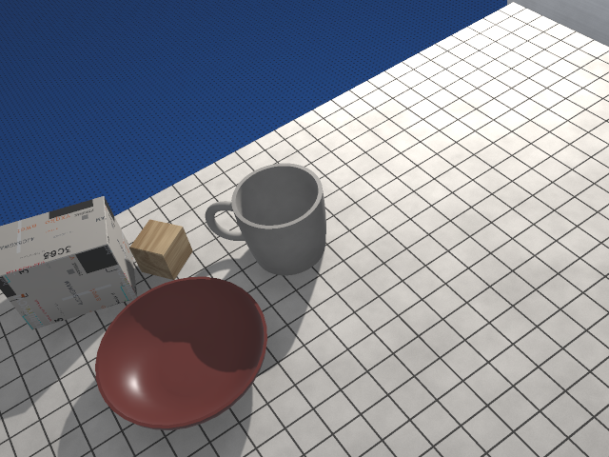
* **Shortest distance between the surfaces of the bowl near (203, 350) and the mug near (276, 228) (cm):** 4.5
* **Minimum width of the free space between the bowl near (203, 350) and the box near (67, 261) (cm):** 3.6
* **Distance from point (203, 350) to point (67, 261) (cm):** 15.8
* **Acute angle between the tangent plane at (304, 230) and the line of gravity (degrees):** 2
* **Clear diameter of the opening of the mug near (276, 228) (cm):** 8.4
